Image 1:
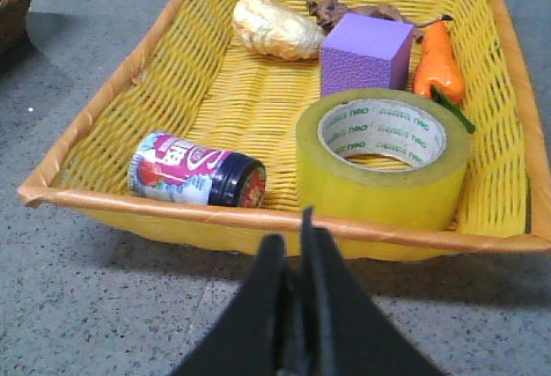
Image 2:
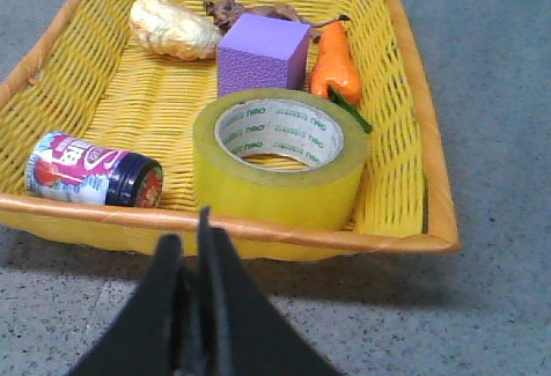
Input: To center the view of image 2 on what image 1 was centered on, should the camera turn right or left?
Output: left
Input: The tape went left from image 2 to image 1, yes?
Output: no
